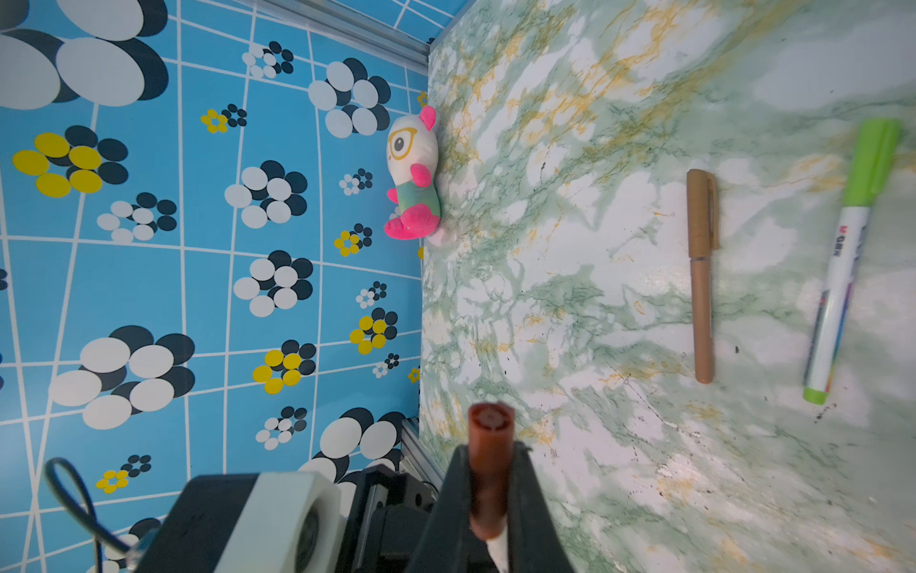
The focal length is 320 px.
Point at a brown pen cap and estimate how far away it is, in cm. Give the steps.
Pixel: (701, 180)
Endpoints: (702, 170), (703, 256)
Size in the image = √((703 − 702)² + (256 − 170)²) = 86 px
True size ≈ 5.6 cm
Distance from the camera = focal length × true size ÷ size in the image = 320 × 5.6 ÷ 86 = 20.8 cm
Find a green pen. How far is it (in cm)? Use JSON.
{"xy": [860, 180], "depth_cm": 16.0}
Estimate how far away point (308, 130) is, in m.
0.565
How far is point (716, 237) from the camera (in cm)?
21.7
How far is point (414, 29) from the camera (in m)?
0.594
